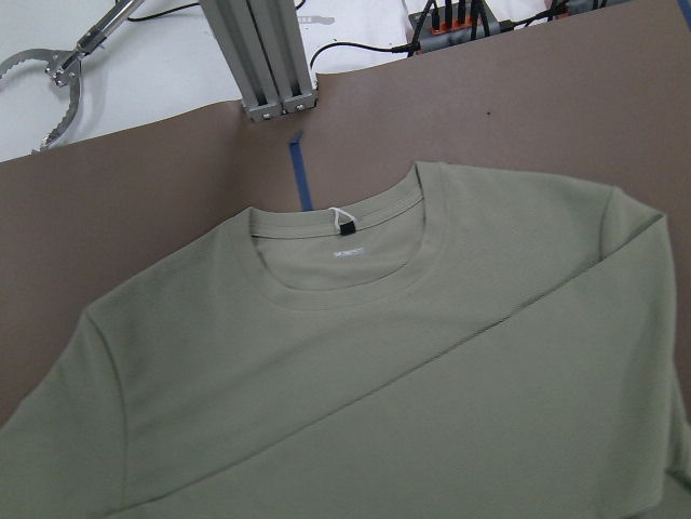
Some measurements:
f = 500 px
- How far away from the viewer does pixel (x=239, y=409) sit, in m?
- 0.421 m.
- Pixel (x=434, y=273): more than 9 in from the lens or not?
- Yes.
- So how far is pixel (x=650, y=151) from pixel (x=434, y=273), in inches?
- 8.9 in.
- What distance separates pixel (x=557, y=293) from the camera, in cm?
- 42.4 cm.
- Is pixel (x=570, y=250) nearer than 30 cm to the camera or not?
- No.
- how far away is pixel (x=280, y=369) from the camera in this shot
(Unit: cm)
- 42.6 cm.
